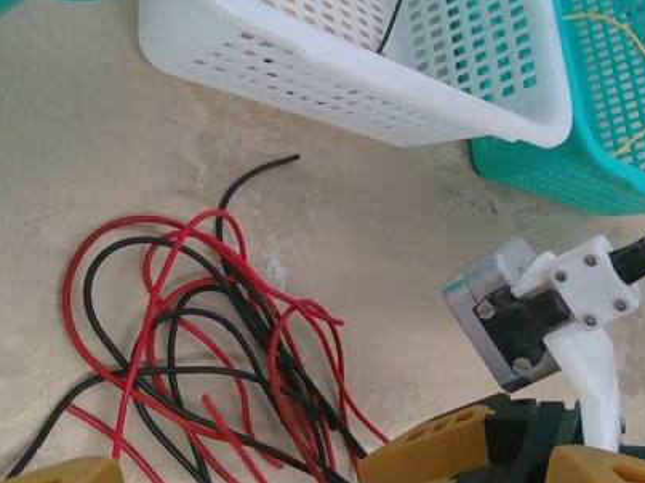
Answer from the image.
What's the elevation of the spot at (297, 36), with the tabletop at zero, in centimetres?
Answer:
10.5 centimeters.
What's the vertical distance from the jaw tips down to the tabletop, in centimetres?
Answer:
18.7 centimeters.
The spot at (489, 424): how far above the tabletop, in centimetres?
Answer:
11.2 centimeters.
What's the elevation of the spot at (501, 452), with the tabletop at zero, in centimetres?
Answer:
11.4 centimeters.
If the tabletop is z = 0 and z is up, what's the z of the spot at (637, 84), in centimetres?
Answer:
5.6 centimeters.
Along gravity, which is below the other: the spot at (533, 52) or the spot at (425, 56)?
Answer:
The spot at (425, 56).
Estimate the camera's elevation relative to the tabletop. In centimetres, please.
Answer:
26.5 centimeters.
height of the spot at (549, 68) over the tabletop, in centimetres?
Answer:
10.2 centimeters.
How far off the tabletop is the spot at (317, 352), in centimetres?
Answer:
0.0 centimeters.
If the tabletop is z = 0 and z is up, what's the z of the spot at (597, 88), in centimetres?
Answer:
2.0 centimeters.
